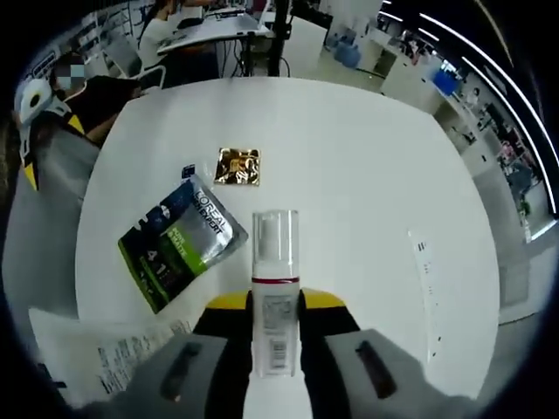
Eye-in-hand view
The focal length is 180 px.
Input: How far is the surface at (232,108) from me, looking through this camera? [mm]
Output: 316 millimeters
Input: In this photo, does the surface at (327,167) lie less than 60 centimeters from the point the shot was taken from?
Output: yes
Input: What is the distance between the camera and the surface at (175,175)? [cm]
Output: 23.9 centimeters
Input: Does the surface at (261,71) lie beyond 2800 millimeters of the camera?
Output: no
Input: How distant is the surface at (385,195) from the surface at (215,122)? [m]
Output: 0.327 meters
